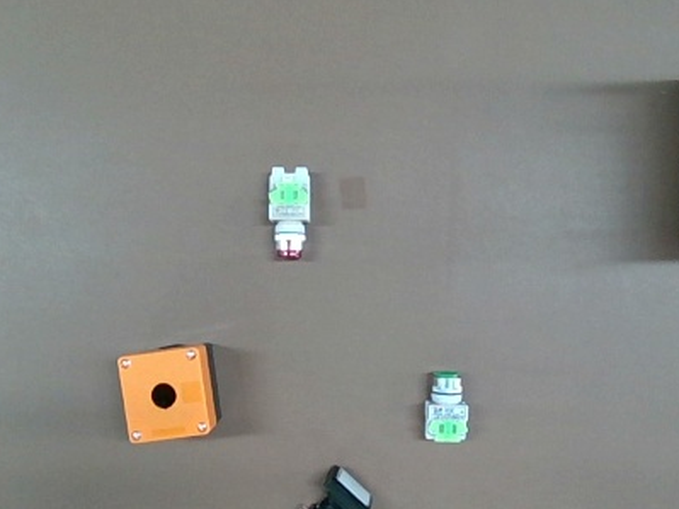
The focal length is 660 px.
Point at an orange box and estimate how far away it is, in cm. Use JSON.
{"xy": [167, 383], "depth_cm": 57.6}
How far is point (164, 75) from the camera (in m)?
0.62
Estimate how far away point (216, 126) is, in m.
0.62
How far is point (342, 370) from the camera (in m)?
0.63
